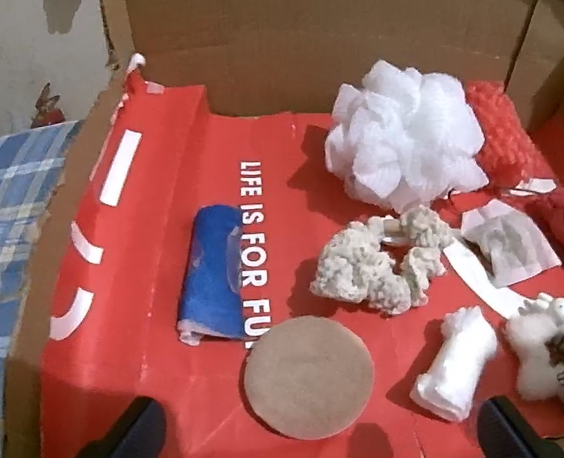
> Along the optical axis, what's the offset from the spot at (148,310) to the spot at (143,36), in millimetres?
Close to 68 mm.
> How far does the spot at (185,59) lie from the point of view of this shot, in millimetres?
246 mm.
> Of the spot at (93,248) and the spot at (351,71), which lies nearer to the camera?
The spot at (93,248) is the nearer one.
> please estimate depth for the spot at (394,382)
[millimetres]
Somewhere near 155 mm.
